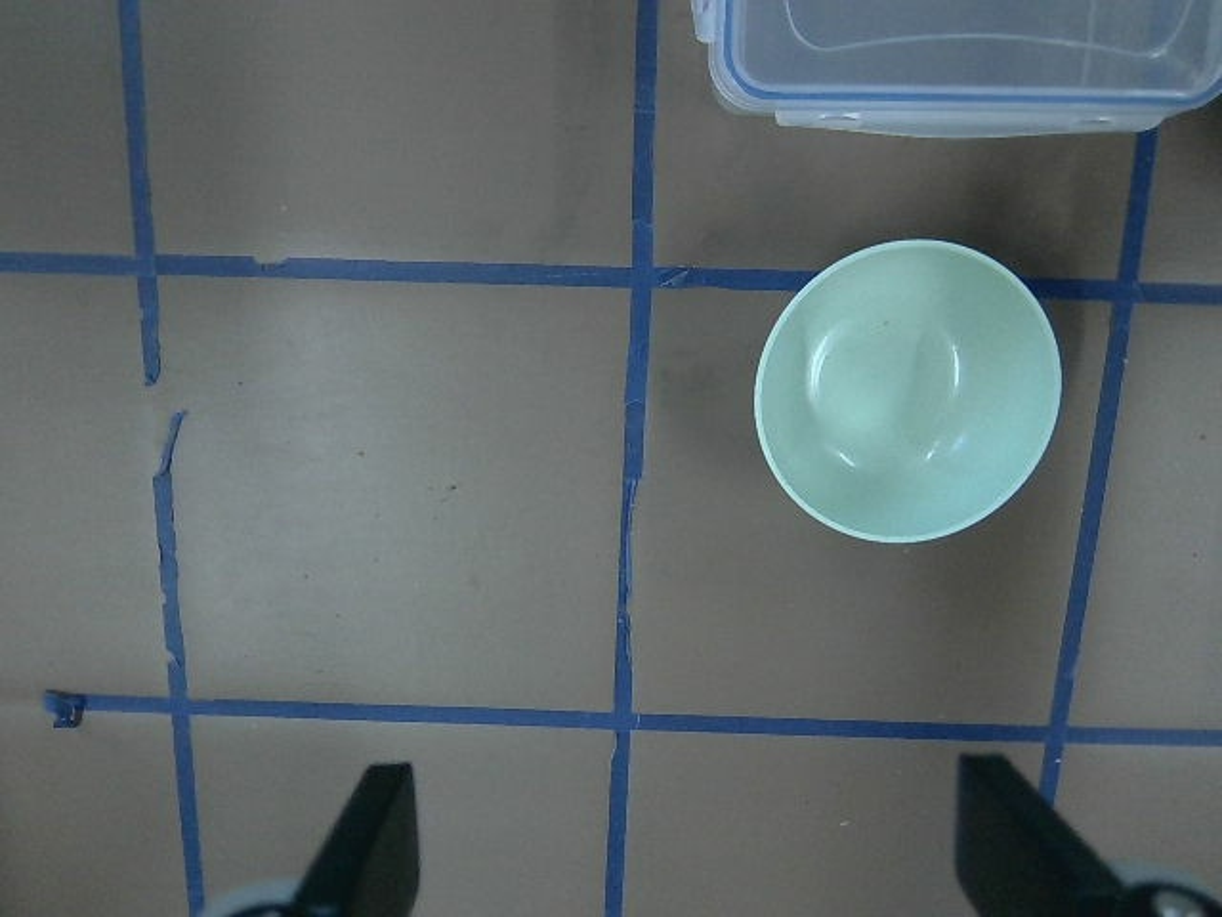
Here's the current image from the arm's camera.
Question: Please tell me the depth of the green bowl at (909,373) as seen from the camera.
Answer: It's about 43.8 cm away.

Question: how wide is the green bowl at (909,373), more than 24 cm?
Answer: no

